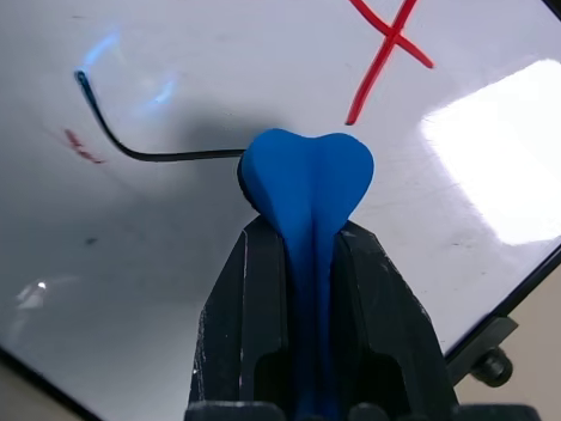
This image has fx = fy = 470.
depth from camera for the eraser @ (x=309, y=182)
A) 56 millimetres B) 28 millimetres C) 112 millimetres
C)
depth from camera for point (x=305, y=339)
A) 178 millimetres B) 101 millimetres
B)
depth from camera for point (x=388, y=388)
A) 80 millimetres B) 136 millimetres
A)
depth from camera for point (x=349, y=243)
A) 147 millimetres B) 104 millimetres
B)
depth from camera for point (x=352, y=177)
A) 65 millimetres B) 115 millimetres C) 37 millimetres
B)
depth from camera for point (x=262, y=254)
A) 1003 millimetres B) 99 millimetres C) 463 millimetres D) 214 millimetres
B)
